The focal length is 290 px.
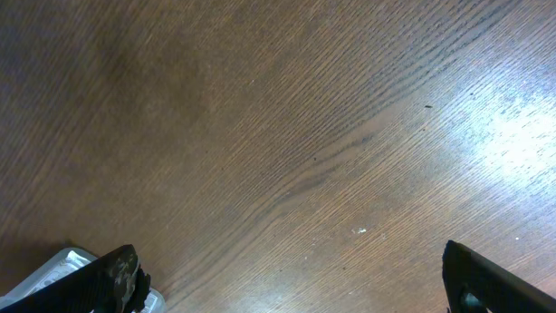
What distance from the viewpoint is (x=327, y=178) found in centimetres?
24.1

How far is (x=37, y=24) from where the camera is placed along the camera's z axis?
0.211m

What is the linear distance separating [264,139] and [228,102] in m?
0.039

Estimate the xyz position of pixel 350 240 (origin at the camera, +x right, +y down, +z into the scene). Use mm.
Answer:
(65, 75, 262)

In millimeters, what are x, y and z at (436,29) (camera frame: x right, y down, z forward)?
(107, -86, 196)

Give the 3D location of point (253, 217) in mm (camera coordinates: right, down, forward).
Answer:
(-22, 53, 259)

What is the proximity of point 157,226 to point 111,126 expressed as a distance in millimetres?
97

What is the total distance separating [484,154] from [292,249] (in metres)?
0.175

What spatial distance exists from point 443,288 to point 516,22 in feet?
0.753

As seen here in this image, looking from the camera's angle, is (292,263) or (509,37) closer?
(509,37)

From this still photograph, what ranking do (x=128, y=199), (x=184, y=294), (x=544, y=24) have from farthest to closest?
(x=184, y=294) > (x=128, y=199) > (x=544, y=24)

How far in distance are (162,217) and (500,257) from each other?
12.00 inches

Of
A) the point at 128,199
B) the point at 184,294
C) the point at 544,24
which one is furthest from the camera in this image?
the point at 184,294

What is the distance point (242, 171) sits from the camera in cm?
24.3

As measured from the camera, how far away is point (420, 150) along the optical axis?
228mm

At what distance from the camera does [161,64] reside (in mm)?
216

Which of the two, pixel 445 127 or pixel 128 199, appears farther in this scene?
pixel 128 199

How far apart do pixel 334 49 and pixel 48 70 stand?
0.216 meters

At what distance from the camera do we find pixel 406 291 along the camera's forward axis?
0.918 ft

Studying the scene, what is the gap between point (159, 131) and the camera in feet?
0.771

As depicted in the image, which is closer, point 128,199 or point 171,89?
point 171,89

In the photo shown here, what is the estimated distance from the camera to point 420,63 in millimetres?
205

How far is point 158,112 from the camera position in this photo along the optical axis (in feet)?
0.753
